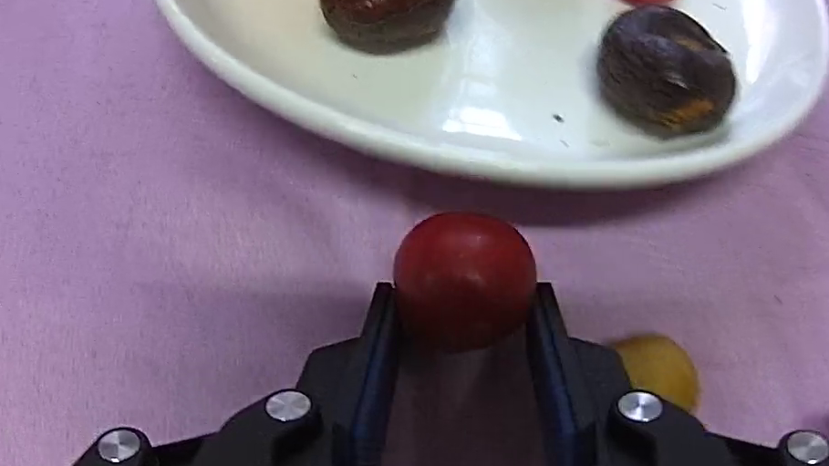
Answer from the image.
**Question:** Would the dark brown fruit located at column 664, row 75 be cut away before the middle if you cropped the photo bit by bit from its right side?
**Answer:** yes

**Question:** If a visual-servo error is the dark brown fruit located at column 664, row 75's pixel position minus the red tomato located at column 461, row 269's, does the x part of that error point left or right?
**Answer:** right

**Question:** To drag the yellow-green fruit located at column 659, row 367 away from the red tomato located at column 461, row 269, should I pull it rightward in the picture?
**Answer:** yes

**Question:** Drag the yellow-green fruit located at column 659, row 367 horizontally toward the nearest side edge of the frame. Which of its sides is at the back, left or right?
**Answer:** left

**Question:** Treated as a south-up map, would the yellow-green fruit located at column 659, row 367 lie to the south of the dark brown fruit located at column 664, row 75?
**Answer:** no

